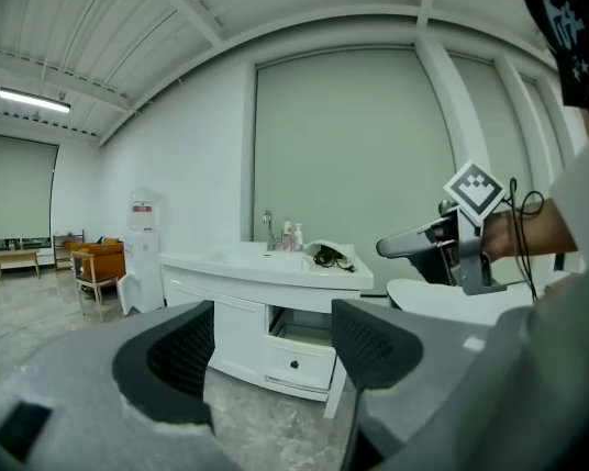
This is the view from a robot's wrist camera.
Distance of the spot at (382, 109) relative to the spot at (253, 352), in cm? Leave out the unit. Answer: 179.3
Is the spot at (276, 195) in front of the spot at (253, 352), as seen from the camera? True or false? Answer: false
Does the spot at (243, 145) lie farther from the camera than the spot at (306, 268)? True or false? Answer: true
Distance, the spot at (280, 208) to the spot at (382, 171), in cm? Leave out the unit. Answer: 79.3
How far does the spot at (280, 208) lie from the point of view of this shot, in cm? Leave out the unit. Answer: 125.0
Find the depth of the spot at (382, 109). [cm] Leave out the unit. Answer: 102.2
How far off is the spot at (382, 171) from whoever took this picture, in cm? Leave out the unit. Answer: 106.6
